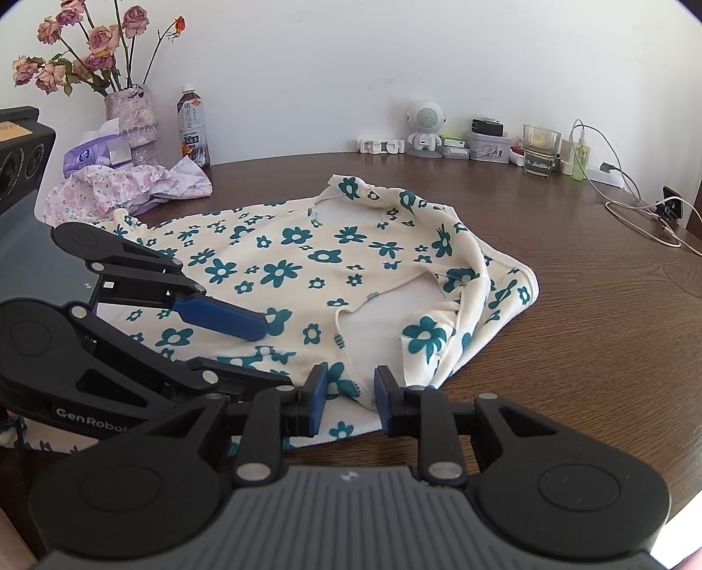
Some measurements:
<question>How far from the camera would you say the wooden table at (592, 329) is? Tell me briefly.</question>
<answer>The wooden table at (592, 329) is at a depth of 20.3 centimeters.</answer>
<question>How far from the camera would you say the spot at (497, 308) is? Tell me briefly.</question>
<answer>The spot at (497, 308) is at a depth of 20.3 centimeters.</answer>
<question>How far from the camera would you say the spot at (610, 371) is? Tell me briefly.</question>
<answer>The spot at (610, 371) is at a depth of 16.7 centimeters.</answer>
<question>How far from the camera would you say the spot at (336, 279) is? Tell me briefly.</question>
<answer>The spot at (336, 279) is at a depth of 25.7 centimeters.</answer>
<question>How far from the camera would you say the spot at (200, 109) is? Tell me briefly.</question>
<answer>The spot at (200, 109) is at a depth of 60.1 centimeters.</answer>
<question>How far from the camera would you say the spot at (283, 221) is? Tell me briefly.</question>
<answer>The spot at (283, 221) is at a depth of 33.5 centimeters.</answer>
